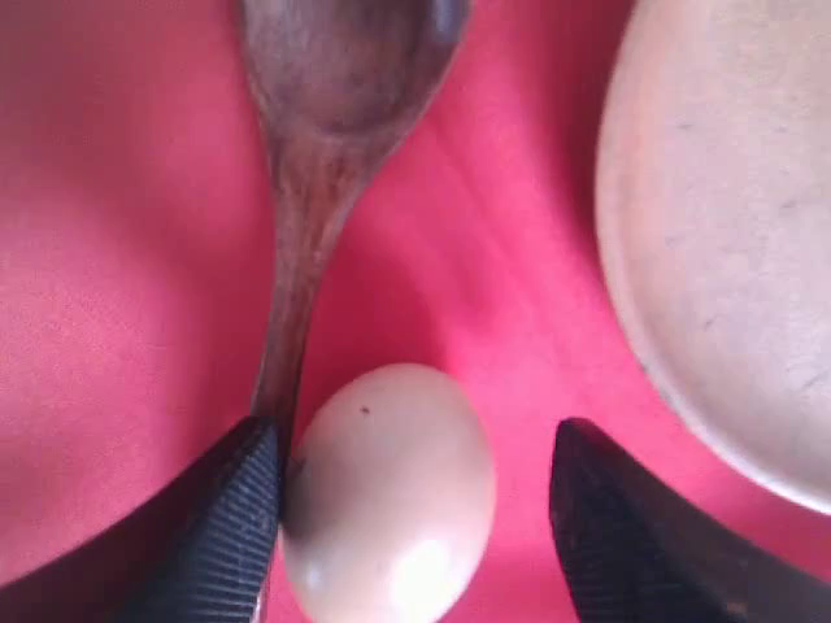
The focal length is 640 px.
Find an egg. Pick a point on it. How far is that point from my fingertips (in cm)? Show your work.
Where the fingertips would meet: pixel (410, 455), depth ≈ 12.0 cm
Egg: pixel (391, 499), depth ≈ 10.9 cm
Ahead = object depth - fingertip depth = 10.9 - 12.0 = -1.1 cm
Right of the fingertips ≈ -0.3 cm
Down from the fingertips ≈ 0.4 cm
Straight-line distance = √(ahead² + right² + down²) = √((-1.1)² + (-0.3)² + 0.4²) = 1.2 cm
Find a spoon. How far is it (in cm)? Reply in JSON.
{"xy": [313, 195], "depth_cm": 12.1}
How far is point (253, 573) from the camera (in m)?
0.103
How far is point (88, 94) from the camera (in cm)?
12.4
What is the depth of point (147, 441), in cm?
14.4
